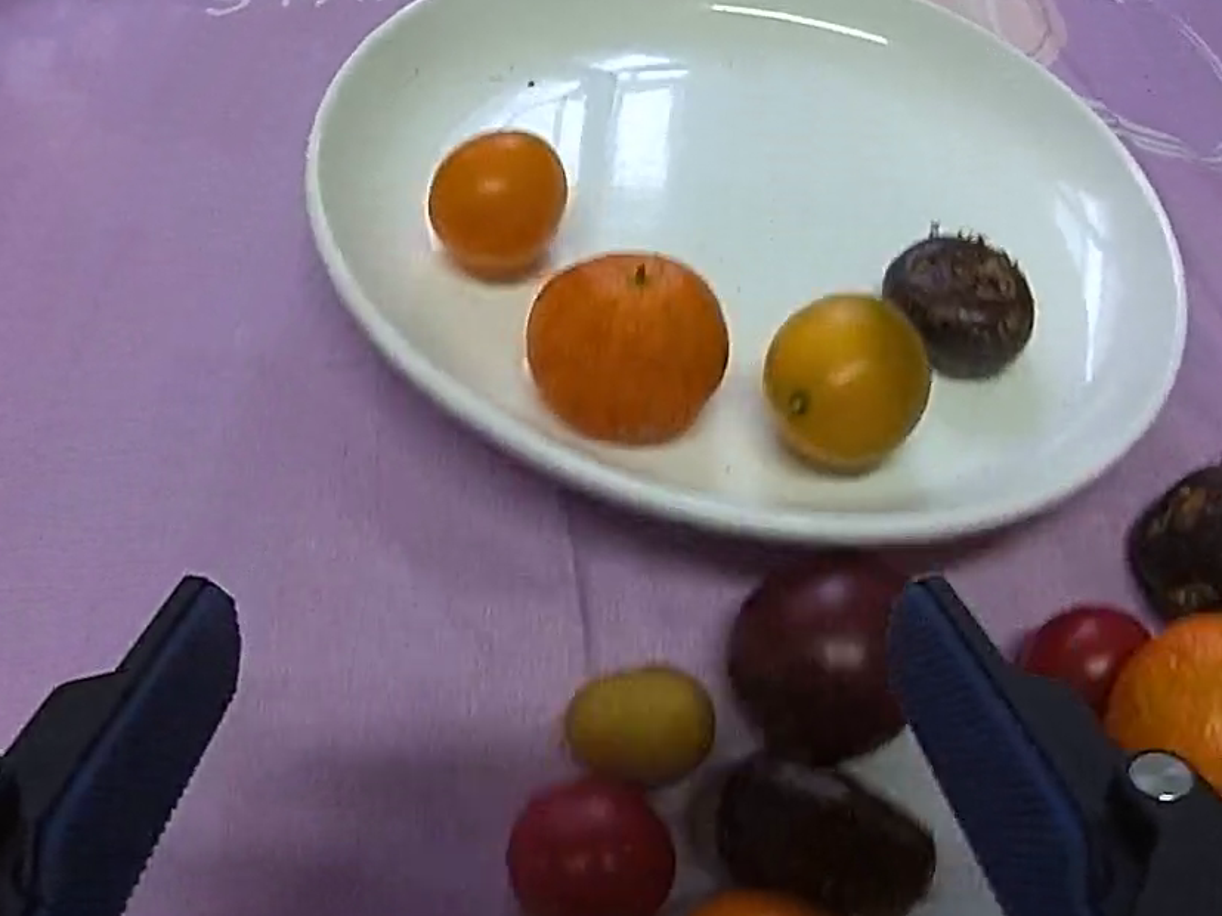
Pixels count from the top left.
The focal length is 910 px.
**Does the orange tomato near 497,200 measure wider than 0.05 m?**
no

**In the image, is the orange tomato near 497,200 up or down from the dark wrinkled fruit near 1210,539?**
up

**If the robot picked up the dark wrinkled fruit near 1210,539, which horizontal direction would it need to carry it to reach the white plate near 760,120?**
left

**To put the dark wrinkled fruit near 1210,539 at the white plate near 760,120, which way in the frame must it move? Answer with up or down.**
up

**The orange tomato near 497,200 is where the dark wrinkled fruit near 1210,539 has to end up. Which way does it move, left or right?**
left

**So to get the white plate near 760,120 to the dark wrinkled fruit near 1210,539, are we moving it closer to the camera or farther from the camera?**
closer

